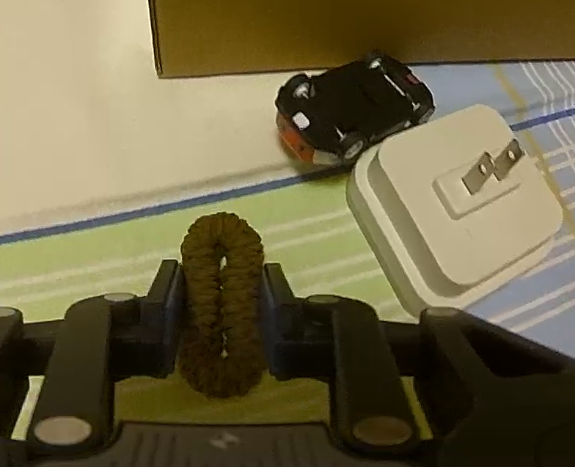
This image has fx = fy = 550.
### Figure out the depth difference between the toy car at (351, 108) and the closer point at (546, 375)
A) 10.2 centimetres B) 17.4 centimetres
A

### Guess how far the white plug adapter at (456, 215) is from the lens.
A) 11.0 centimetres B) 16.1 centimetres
B

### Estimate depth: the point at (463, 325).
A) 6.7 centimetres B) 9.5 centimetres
B

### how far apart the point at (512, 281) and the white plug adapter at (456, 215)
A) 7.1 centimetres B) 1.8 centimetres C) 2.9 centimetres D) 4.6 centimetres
D

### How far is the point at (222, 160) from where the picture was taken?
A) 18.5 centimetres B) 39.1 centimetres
A

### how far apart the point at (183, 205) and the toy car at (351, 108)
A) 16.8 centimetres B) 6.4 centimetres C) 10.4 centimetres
B

